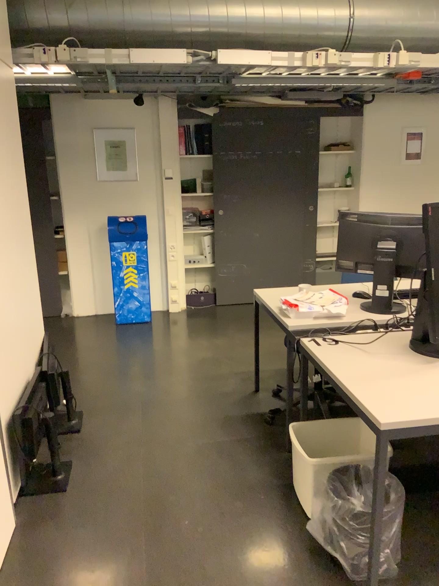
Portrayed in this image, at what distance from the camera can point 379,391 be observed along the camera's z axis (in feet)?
5.75

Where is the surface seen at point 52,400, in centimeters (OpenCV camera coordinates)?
(-92, 63, 269)

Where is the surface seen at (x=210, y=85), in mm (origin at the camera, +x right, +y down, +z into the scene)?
(-56, -1387, 3348)

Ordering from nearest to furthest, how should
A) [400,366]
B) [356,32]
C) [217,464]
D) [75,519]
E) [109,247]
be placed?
[400,366] < [75,519] < [217,464] < [356,32] < [109,247]

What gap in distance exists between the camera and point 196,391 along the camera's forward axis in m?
3.43

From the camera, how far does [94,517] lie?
7.21ft

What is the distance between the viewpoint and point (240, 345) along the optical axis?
434cm

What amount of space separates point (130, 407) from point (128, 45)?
2340 mm

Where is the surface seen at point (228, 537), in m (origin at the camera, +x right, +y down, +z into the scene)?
(0.04, 1.06, 2.06)

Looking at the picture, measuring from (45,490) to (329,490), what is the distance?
4.48 feet

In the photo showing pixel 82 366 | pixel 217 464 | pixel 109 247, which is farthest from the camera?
pixel 109 247

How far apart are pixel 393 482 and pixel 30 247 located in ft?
6.86

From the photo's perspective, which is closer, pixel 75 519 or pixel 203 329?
pixel 75 519

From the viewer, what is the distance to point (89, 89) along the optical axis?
3539mm

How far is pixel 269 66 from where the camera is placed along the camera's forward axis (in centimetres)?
310

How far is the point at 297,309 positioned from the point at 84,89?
226 centimetres

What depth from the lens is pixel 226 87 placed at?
347 centimetres

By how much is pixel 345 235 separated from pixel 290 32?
1.43 m

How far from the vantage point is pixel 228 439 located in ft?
9.21

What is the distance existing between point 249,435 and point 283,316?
2.52ft

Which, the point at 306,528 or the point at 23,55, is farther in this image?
the point at 23,55

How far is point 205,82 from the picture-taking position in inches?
129

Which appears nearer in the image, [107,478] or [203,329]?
[107,478]
